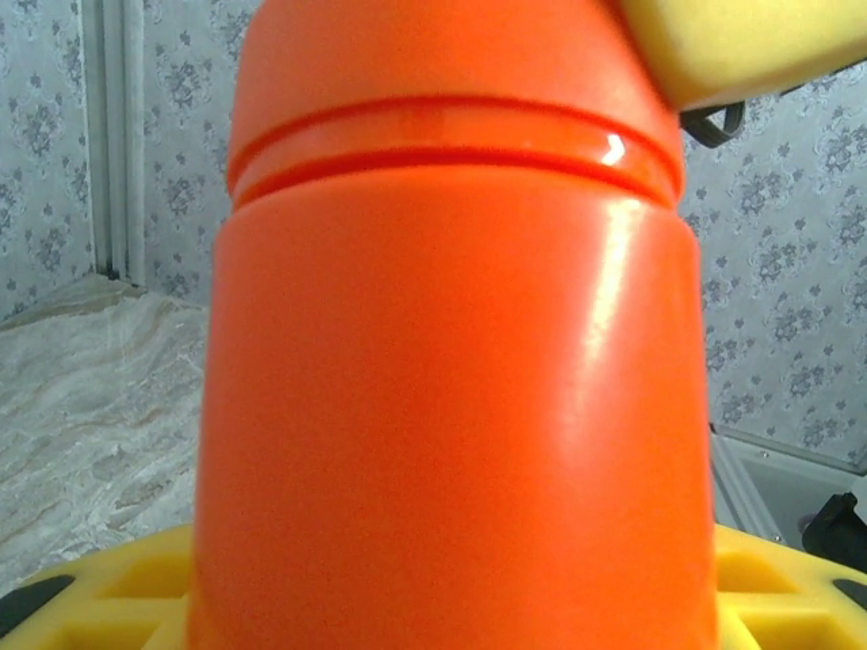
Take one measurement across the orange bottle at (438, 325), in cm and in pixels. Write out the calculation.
Real size ≈ 5.3 cm
Edge pixels: (212, 325), (699, 325)
Size in the image = 699 - 212 = 487 px
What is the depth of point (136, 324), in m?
0.563
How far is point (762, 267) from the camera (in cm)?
60.3
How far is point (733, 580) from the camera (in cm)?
6.5
